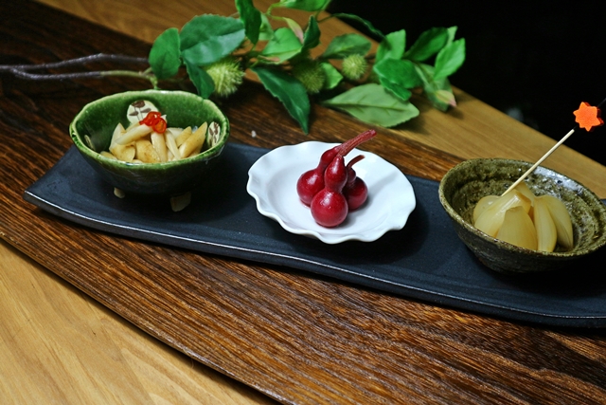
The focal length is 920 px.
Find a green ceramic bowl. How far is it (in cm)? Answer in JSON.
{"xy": [149, 174], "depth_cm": 49.5}
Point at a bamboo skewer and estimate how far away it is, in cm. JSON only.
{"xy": [548, 153], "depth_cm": 50.1}
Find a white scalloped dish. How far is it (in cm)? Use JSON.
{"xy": [299, 215], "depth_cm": 52.4}
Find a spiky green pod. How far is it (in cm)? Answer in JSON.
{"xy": [225, 75], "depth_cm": 61.8}
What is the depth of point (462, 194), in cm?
51.8
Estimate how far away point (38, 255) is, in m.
0.496
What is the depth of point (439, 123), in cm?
68.0
